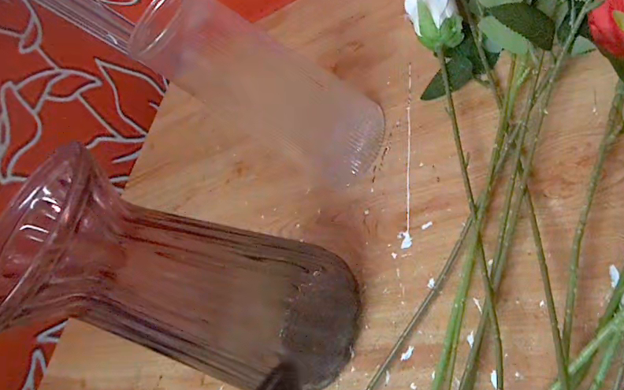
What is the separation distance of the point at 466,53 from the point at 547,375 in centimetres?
25.1

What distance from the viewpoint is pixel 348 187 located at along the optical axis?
1.655ft

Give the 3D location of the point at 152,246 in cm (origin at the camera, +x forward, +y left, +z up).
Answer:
(35.2, 8.4, -2.3)

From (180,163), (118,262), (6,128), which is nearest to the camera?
(118,262)

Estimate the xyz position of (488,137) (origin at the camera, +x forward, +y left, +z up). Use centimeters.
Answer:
(39.5, -13.5, 4.0)

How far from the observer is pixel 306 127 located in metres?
0.460

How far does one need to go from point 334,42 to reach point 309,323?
334 millimetres

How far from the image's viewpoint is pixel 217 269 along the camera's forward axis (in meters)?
0.374

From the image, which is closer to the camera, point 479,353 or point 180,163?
point 479,353

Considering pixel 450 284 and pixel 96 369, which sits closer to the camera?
pixel 450 284

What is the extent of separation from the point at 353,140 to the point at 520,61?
16.3 cm

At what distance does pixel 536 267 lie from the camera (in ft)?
1.072

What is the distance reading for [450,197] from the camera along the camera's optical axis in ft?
1.326

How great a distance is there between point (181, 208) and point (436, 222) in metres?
0.406

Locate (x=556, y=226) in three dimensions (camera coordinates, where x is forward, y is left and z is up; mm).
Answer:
(323, -155, -22)

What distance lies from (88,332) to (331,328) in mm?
445

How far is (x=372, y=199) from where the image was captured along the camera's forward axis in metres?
0.474

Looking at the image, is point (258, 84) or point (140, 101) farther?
point (140, 101)

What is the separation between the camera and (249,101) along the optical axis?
43.6 cm

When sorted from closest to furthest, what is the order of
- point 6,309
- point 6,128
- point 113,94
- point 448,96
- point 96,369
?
point 6,309 < point 448,96 < point 96,369 < point 6,128 < point 113,94

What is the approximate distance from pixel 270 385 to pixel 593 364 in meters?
0.250

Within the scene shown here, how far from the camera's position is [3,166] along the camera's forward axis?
864mm

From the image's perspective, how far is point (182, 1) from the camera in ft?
1.287
